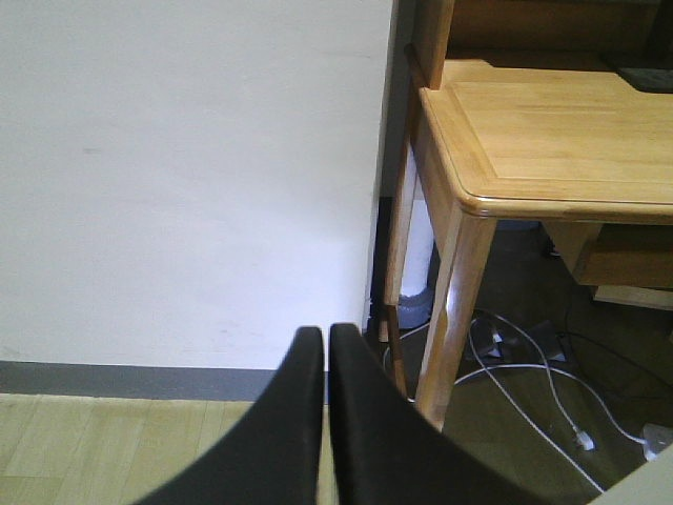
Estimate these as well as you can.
Give me the depth of point (x=384, y=49). Use cm. Format: JSON -> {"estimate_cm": 73.7}
Of the two, point (x=449, y=192) and point (x=509, y=351), which one is farther back? Format: JSON -> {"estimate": "point (x=509, y=351)"}
Find the depth of point (x=246, y=37). Use cm. Format: JSON -> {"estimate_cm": 73.2}
Distance of point (x=46, y=299) from the lens in cm? Format: JSON -> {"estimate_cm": 103.7}
the camera and point (x=176, y=293) less than 250 centimetres apart? Format: JSON -> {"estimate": true}
Checking: how far is point (x=309, y=443) from my camera right now in cm? Format: JSON -> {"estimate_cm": 7.3}
need distance point (x=176, y=293) to point (x=309, y=443)
Use cm. Format: JSON -> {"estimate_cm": 99.6}
